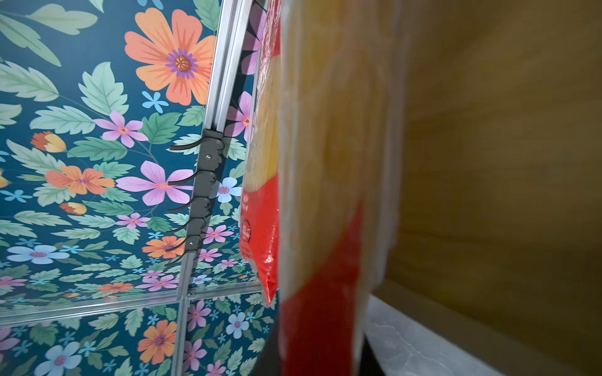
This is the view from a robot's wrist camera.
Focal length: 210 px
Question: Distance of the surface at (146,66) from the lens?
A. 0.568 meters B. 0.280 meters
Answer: B

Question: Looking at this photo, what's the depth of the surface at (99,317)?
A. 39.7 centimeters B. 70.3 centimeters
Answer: B

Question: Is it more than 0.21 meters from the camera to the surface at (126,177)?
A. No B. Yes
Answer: B

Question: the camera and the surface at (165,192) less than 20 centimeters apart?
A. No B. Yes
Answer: A

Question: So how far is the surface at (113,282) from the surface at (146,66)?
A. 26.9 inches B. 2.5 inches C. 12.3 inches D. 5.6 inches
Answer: A

